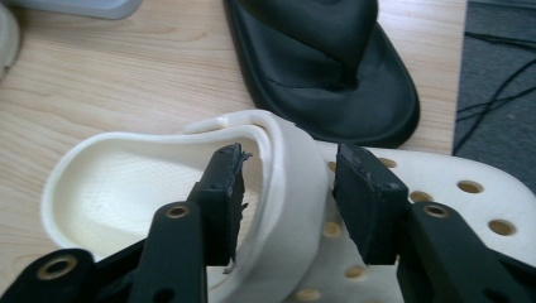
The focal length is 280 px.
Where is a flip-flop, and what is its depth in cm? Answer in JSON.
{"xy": [326, 76], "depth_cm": 19.5}
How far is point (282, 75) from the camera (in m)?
0.199
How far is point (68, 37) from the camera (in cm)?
27.2
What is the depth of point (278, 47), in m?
0.204
